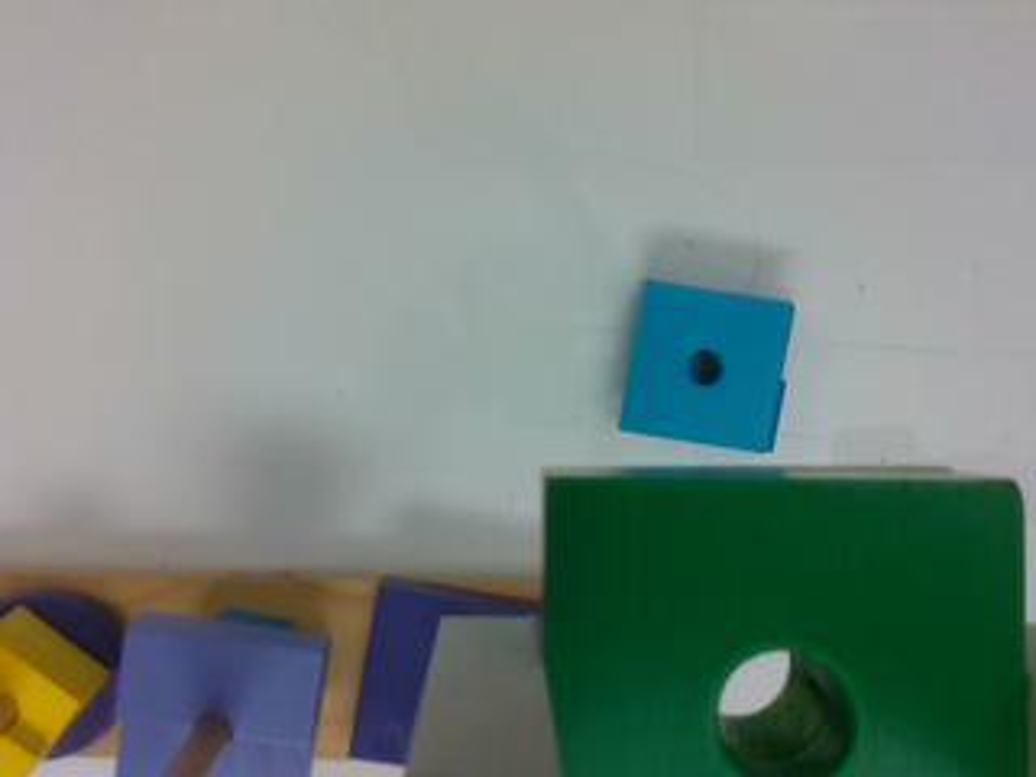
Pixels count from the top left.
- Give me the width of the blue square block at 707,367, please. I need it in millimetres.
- Approximately 68 millimeters.
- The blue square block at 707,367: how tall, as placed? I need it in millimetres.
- Approximately 26 millimeters.
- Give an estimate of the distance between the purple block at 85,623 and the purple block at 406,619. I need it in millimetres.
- Approximately 138 millimeters.
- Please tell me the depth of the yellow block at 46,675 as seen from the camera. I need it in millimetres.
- Approximately 403 millimeters.
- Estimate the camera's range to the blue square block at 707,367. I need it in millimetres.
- Approximately 461 millimeters.
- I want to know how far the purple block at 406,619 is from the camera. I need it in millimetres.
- Approximately 444 millimeters.
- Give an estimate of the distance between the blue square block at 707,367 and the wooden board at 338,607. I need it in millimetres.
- Approximately 203 millimeters.
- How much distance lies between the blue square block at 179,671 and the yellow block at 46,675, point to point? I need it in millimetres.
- Approximately 62 millimeters.
